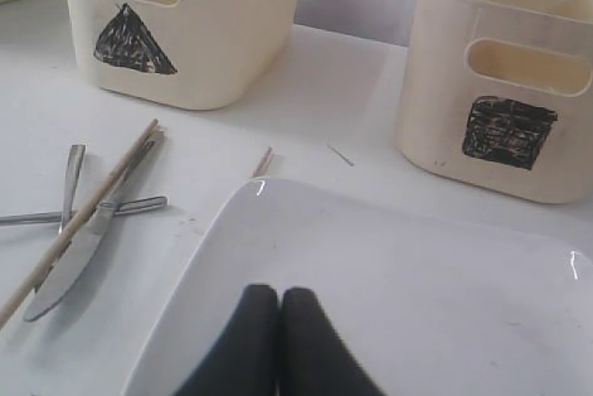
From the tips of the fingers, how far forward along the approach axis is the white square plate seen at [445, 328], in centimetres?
19.6 cm
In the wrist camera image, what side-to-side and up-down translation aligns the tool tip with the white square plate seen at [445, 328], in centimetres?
right: 9.7 cm, down: 14.0 cm
